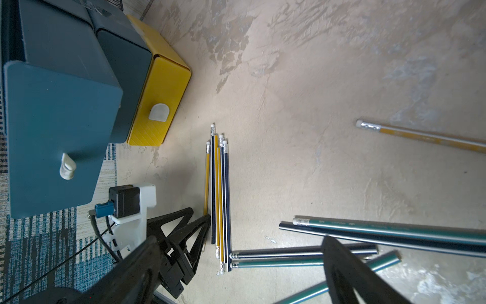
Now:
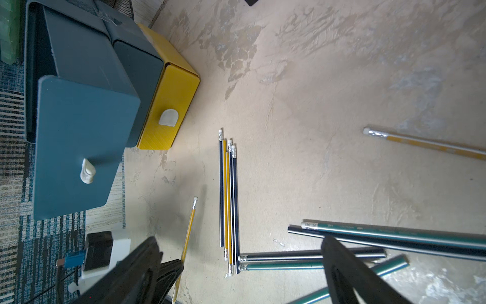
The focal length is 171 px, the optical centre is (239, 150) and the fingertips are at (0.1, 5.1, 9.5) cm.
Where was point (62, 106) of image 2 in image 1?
[33, 95]
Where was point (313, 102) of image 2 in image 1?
[305, 95]
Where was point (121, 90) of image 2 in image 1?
[101, 79]
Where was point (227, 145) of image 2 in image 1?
[218, 140]
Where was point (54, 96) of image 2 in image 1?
[22, 83]
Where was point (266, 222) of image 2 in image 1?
[258, 219]
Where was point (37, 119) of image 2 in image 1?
[6, 109]
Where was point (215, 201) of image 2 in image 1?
[206, 198]
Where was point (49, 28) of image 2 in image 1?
[21, 11]
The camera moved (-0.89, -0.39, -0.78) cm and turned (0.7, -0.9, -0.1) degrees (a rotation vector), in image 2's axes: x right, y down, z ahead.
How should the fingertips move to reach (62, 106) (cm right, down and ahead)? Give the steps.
In image 1: (33, 95)
Lens distortion: small
With the camera's turn undone = (33, 95) rotated by (-0.7, 0.9, 0.1) degrees = (40, 98)
Shift in x = 40 - 62 = -22 px
Pixels from centre = 40 - 239 = -199 px
Depth = (focal length * move right - pixels from centre * move ahead) / shift = (171 * (-0.89) - (-199) * (-0.78)) / (-22) = (-152.19 - 155.22) / (-22) = -307.41 / (-22) = 14.0 cm
Right of the camera ~ -14.6 cm
Down from the camera ~ -3.3 cm
From the fingertips = (right, down, depth) - fingertips = (-14.6, -3.3, 14.0) - (0.1, 5.1, 9.5) = (-14.7, -8.4, 4.5) cm
Would the fingertips close on that exact spot? no
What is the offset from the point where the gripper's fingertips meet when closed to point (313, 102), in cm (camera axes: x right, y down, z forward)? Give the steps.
In image 1: (305, 95)
Lens distortion: small
With the camera's turn undone = (305, 95) rotated by (-0.7, 0.9, 0.1) degrees = (308, 97)
Shift in x = 308 - 313 = -5 px, too small to triangulate
Depth by eye ~ 20.8 cm
Right of the camera ~ 9.0 cm
Down from the camera ~ -5.4 cm
From the fingertips = (right, down, depth) - fingertips = (9.0, -5.4, 20.8) - (0.1, 5.1, 9.5) = (8.9, -10.5, 11.3) cm
Would the fingertips close on that exact spot? no
